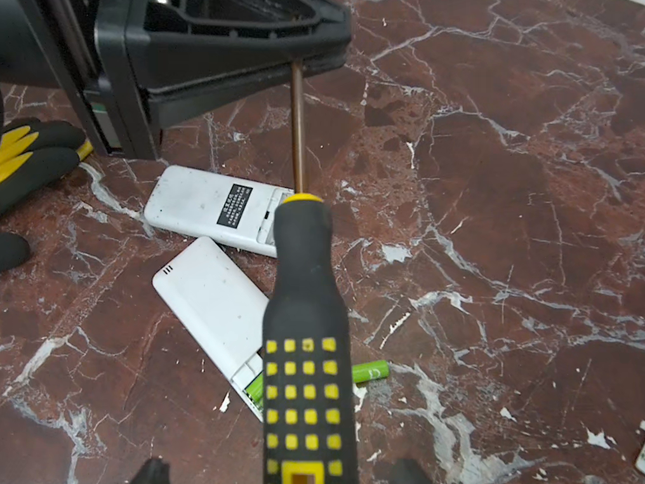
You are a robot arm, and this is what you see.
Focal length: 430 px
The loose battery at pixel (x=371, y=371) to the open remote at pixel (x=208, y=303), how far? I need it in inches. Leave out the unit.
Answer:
4.6
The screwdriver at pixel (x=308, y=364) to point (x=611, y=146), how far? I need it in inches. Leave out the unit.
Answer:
14.8
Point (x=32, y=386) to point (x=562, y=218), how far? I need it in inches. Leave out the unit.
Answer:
15.9
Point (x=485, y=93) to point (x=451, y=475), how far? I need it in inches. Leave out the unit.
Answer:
11.8
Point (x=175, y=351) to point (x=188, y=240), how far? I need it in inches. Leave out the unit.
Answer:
3.3
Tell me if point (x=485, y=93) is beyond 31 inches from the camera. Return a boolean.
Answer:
false
